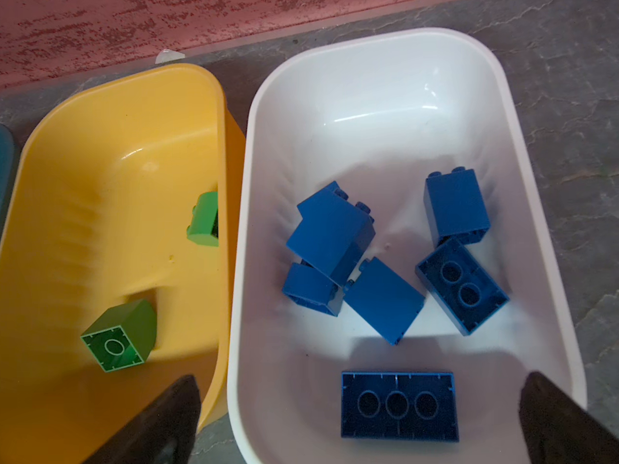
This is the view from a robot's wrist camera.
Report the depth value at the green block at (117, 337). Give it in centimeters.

Approximately 22.5 centimeters.

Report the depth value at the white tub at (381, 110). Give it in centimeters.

Approximately 27.0 centimeters.

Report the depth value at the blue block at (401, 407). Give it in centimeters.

Approximately 18.5 centimeters.

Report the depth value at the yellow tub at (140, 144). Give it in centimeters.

Approximately 30.1 centimeters.

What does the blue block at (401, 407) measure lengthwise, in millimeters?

around 63 millimeters

